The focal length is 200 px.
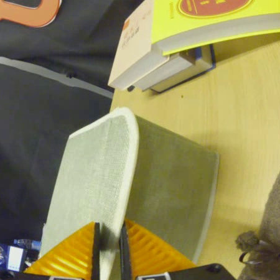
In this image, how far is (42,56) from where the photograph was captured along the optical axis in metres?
0.85

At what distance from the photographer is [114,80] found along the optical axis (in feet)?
1.38

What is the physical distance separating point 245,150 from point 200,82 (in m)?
0.19

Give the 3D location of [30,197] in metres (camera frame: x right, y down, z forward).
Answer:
(-0.577, 0.365, 0.943)

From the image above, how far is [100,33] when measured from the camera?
67.4 centimetres

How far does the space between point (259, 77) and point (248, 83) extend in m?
0.02

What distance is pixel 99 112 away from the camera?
103.0 cm

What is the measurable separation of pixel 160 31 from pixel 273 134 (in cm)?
25.0

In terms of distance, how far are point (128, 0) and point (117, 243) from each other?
2.308ft

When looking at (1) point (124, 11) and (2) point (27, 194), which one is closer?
(1) point (124, 11)

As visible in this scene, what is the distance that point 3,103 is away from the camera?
33.74 inches

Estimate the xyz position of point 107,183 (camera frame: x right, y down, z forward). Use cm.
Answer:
(-2.4, 3.8, 15.3)

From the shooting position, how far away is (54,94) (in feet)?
3.10

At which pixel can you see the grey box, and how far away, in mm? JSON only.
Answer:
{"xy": [177, 184], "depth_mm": 195}

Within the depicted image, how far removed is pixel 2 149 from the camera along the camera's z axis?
872mm

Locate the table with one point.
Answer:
[279,96]

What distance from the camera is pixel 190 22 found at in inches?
10.25

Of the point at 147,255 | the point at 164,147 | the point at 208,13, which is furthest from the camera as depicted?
the point at 208,13

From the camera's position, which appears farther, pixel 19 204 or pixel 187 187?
pixel 19 204
